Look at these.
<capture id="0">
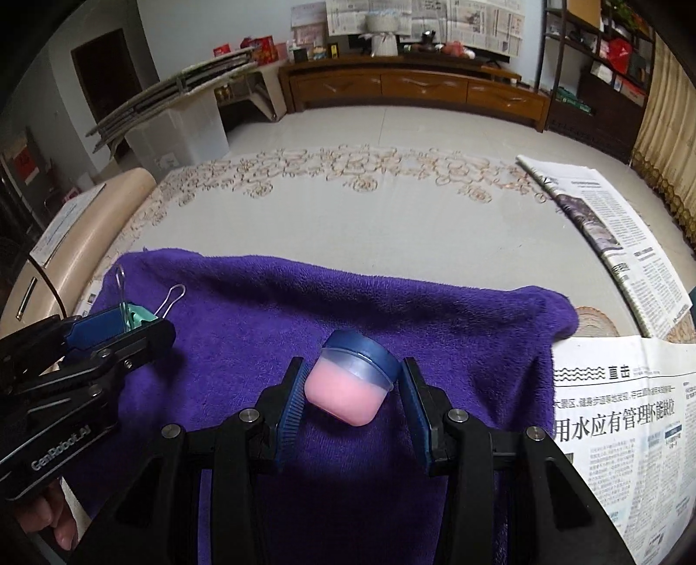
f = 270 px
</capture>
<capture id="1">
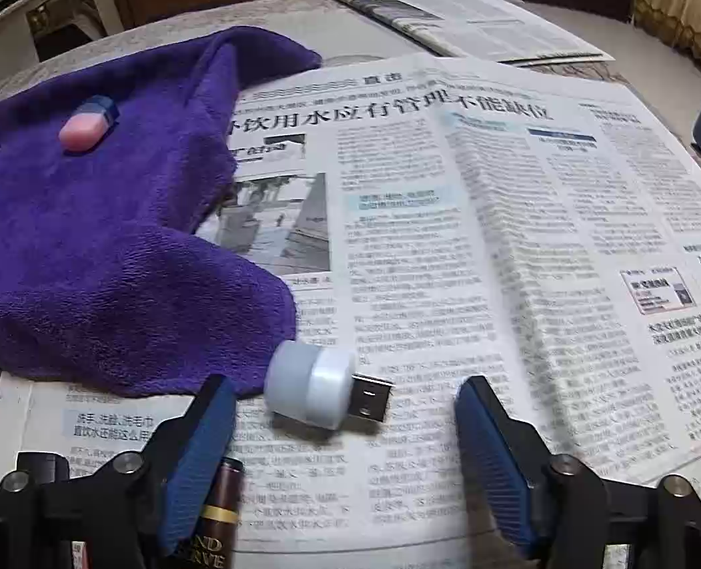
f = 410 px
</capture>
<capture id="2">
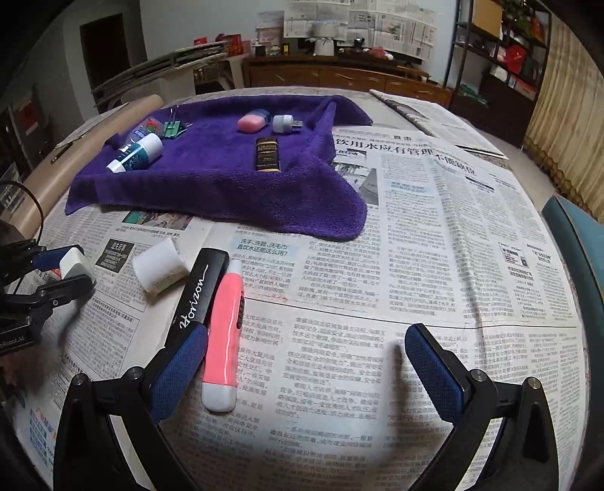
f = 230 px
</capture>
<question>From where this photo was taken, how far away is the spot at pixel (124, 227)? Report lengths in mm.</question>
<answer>171 mm</answer>
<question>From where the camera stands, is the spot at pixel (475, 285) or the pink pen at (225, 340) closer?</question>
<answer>the pink pen at (225, 340)</answer>
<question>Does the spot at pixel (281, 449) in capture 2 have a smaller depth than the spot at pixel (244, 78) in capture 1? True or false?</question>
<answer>true</answer>
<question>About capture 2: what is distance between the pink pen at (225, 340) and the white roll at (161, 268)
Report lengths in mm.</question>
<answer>61 mm</answer>
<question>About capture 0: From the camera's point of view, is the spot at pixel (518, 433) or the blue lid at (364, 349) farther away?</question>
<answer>the blue lid at (364, 349)</answer>
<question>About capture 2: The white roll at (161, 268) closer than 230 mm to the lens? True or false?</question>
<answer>true</answer>
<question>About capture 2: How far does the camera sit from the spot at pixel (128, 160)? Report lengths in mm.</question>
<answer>192 mm</answer>
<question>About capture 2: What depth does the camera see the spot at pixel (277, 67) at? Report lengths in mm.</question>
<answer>1475 mm</answer>
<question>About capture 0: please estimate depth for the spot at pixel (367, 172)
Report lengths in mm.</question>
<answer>257 mm</answer>
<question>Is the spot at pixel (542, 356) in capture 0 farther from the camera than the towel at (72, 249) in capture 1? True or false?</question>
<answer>false</answer>
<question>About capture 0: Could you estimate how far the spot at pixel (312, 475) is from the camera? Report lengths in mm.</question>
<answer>112 mm</answer>
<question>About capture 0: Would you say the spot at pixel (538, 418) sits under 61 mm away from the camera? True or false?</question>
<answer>false</answer>
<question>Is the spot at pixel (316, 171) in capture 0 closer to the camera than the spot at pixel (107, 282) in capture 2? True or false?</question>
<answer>false</answer>
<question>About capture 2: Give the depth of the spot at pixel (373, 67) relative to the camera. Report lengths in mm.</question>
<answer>1390 mm</answer>
